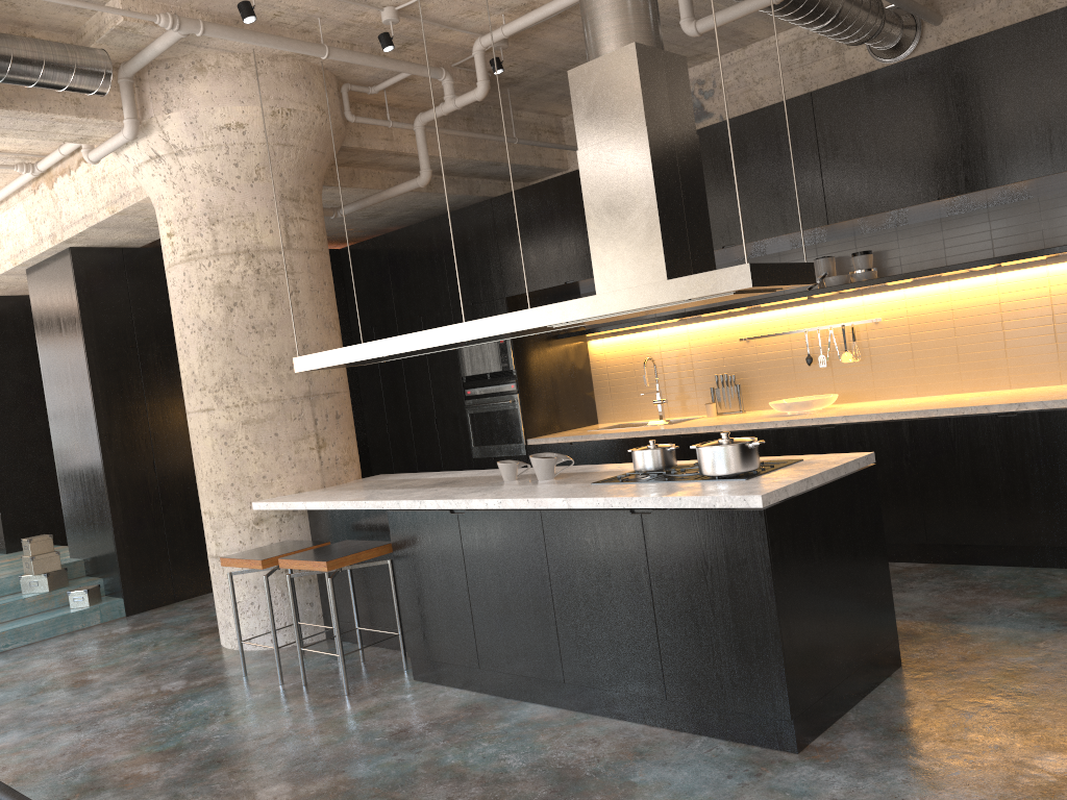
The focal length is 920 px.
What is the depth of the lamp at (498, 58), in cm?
626.5
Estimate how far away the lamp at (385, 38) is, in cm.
557.1
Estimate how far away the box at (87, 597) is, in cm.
742.9
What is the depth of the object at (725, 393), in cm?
751.6
